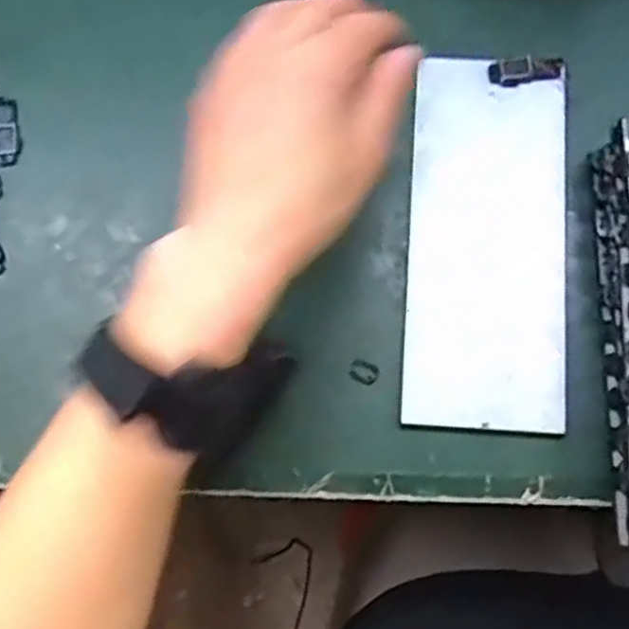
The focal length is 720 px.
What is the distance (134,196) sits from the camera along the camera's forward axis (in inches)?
15.20

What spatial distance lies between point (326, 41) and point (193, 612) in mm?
921

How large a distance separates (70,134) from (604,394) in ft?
1.032

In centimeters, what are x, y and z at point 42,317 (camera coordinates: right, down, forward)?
(-14.3, 0.2, 37.9)

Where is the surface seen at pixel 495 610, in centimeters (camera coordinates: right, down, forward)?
(11.4, 18.6, 44.8)

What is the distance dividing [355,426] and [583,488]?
114mm

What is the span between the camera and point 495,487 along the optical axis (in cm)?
35.1

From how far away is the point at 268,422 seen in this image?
0.359 m

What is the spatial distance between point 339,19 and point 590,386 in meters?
0.212

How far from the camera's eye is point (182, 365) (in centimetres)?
26.4

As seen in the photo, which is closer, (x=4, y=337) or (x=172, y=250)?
(x=172, y=250)

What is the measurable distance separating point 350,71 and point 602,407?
0.668 ft

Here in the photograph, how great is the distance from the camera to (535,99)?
38.7 centimetres

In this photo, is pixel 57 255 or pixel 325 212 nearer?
pixel 325 212

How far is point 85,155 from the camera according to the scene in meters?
0.394

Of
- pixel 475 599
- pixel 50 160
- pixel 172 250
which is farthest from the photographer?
pixel 475 599

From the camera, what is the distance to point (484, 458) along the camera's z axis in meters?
0.353

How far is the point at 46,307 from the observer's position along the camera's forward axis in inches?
14.97

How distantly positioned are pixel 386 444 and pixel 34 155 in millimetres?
247

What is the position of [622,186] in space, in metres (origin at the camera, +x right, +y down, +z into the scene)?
(0.152, -0.063, 0.352)

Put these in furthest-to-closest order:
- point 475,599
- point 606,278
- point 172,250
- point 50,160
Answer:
point 475,599 → point 50,160 → point 606,278 → point 172,250

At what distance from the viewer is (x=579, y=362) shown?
1.183 ft
